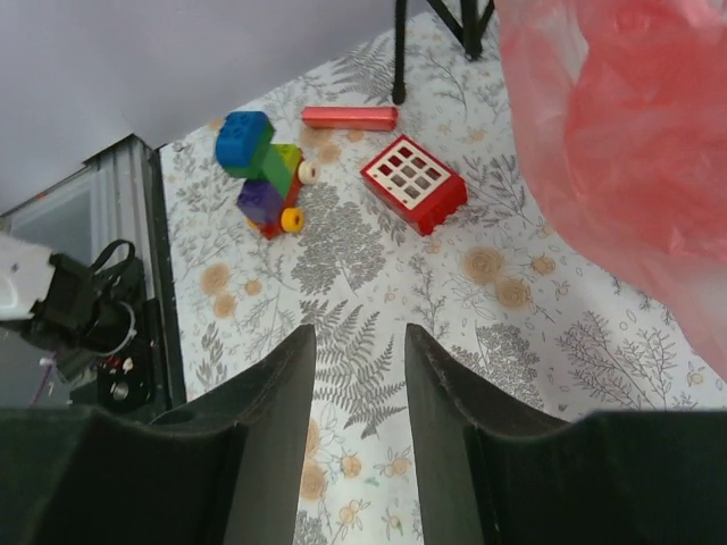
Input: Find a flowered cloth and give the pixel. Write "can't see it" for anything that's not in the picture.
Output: 364,244
